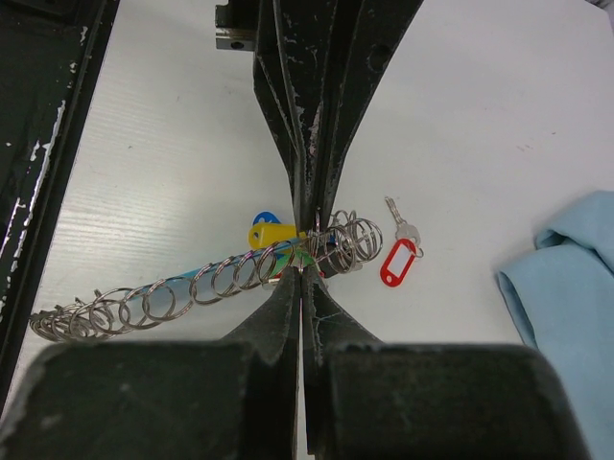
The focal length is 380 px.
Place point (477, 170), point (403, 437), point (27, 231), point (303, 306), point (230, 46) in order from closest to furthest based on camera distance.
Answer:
point (403, 437) → point (303, 306) → point (230, 46) → point (27, 231) → point (477, 170)

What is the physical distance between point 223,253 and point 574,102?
52.9cm

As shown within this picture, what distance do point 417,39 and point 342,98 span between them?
14.27 inches

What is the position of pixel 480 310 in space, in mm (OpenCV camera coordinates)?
(163, 75, 350)

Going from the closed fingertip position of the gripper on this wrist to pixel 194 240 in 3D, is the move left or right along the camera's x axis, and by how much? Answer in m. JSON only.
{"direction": "left", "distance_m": 0.081}

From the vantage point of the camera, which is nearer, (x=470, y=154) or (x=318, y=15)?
(x=318, y=15)

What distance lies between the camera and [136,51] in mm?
300

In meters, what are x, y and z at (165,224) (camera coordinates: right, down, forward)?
(-0.102, -0.005, 0.269)

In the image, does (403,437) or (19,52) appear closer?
(403,437)

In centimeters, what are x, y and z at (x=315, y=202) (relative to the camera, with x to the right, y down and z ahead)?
(0.3, -1.2, 15.9)

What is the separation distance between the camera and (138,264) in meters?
0.26

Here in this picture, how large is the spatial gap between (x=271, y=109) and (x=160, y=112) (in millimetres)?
156

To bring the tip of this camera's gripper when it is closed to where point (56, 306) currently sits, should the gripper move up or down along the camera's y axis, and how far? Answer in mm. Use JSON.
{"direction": "down", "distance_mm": 29}

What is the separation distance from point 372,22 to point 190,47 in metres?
0.25

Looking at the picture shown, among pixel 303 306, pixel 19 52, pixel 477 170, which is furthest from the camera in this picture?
pixel 477 170

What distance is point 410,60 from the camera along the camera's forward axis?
1.360 feet

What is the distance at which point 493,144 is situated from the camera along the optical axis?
1.396 ft

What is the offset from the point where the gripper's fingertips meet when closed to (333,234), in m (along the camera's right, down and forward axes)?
(0.014, -0.015, 0.023)

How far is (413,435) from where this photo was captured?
0.096ft

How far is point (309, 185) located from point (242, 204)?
15.1 cm

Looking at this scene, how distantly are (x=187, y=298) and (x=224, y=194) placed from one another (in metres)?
0.08

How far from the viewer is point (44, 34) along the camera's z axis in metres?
0.28

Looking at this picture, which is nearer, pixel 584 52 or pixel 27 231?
pixel 27 231

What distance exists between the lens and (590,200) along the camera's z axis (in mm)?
418

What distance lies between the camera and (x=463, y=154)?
15.86 inches

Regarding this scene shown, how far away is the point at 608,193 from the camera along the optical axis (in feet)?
1.41

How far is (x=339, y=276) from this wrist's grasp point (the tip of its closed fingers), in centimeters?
16.2
